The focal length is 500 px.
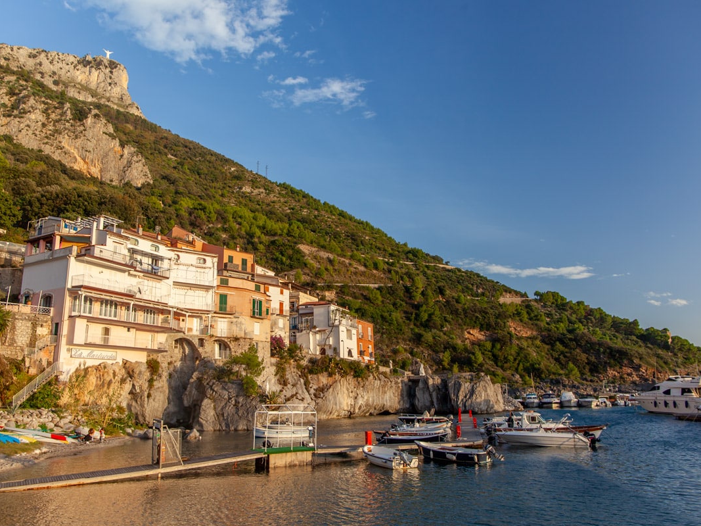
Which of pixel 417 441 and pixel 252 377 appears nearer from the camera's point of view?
pixel 417 441

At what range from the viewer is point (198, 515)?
56.7 feet

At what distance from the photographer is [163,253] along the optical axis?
1754 inches

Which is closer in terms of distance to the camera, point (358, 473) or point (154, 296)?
point (358, 473)

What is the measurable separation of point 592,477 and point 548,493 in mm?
5412

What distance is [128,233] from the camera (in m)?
41.7

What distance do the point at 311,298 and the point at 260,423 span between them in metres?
40.4

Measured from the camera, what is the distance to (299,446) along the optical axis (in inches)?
1135

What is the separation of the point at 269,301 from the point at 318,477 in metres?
28.7

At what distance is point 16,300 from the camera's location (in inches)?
1569

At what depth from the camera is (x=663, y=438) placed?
40444 millimetres

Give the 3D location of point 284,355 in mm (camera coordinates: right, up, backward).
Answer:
(-6670, -9366, -50245)

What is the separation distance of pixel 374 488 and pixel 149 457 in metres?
12.6

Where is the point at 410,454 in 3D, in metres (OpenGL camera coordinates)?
(3.79, -12.04, -31.24)

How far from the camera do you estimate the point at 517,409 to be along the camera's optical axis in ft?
235

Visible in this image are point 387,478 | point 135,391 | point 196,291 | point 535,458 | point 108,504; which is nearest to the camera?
point 108,504

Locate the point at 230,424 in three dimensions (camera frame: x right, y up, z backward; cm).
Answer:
(-964, -1293, -3968)

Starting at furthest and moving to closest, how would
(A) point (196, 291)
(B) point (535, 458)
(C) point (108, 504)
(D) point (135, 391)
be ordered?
(A) point (196, 291) > (D) point (135, 391) > (B) point (535, 458) > (C) point (108, 504)

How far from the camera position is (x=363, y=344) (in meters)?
73.0

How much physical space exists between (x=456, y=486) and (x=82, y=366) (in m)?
27.7

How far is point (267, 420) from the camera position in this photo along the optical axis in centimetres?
2663

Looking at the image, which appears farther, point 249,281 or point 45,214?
point 45,214

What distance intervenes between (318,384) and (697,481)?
35452mm
